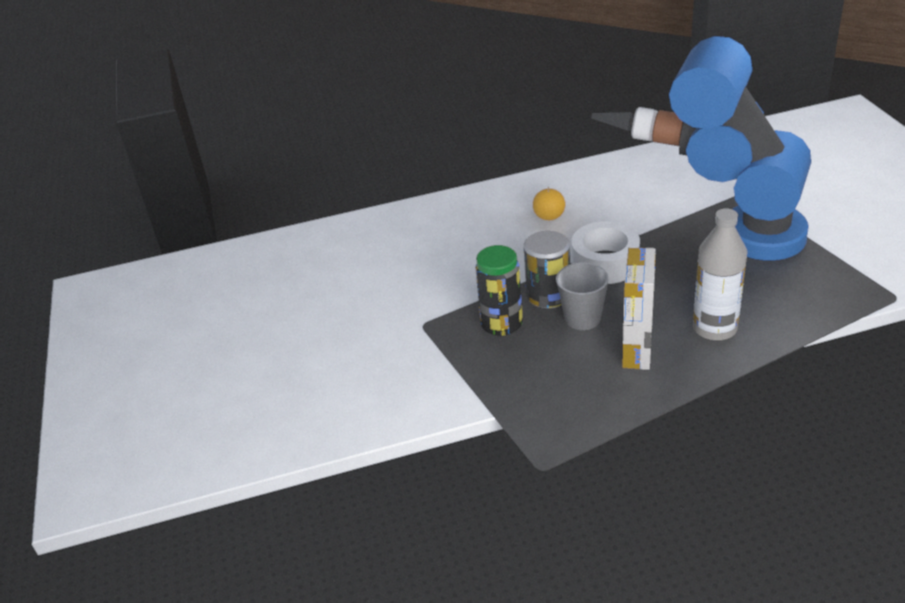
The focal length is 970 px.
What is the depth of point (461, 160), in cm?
327.8
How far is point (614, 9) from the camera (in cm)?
395.5
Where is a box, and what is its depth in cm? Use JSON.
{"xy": [638, 307], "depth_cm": 138.3}
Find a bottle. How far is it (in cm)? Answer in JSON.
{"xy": [719, 279], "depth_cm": 141.8}
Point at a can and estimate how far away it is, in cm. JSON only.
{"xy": [545, 267], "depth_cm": 153.0}
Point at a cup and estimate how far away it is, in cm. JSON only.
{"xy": [583, 304], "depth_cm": 149.4}
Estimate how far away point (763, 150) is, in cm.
154.6
